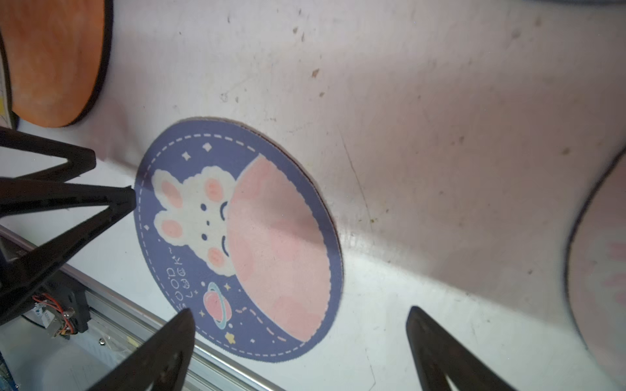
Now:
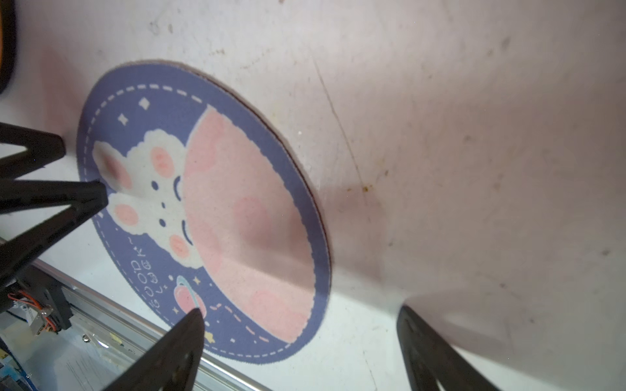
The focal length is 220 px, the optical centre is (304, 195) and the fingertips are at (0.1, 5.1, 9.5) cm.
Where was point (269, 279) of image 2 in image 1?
[292, 286]
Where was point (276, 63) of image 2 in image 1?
[313, 131]
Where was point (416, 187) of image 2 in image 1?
[407, 221]
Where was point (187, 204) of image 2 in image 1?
[230, 223]
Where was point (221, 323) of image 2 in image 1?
[244, 325]
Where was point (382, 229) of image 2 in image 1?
[383, 250]
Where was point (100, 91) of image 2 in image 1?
[170, 133]
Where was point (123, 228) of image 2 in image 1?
[166, 240]
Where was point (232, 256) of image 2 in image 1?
[263, 267]
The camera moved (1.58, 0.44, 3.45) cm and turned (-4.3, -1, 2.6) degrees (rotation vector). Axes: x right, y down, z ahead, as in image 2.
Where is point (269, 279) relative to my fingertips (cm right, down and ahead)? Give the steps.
Same point in image 1: (292, 286)
Lens distortion: small
Corrected for the turn = (292, 286) rotated by (4.3, 1, -2.6) degrees = (300, 268)
Parallax in x = 300 - 269 = 31 px
Pixels from centre = 300 - 304 = -4 px
Depth = (focal length * move right - pixels from centre * move ahead) / parallax = (220 * 1.58 - (-4) * 3.45) / 31 = (347.6 - (-13.8)) / 31 = 361.4 / 31 = 11.7 cm
Right of the camera ≈ -1.8 cm
Down from the camera ≈ 4.2 cm
From the fingertips = (right, down, depth) - fingertips = (-1.8, 4.2, 11.7) - (0.1, 5.1, 9.5) = (-1.9, -0.9, 2.2) cm
Would closing now pinch that exact spot? no
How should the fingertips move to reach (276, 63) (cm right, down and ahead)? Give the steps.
Same point in image 1: (313, 131)
Lens distortion: small
Corrected for the turn = (313, 131) rotated by (4.3, 1, -2.6) degrees = (314, 112)
Parallax in y = 112 - 63 = 49 px
Pixels from centre = 112 - 195 = -83 px
Depth = (focal length * move down - pixels from centre * move ahead) / parallax = (220 * 0.44 - (-83) * 3.45) / 49 = (96.8 - (-286.35)) / 49 = 383.15 / 49 = 7.8 cm
Right of the camera ≈ -1.0 cm
Down from the camera ≈ -4.4 cm
From the fingertips = (right, down, depth) - fingertips = (-1.0, -4.4, 7.8) - (0.1, 5.1, 9.5) = (-1.1, -9.5, -1.7) cm
Would closing now pinch that exact spot? no
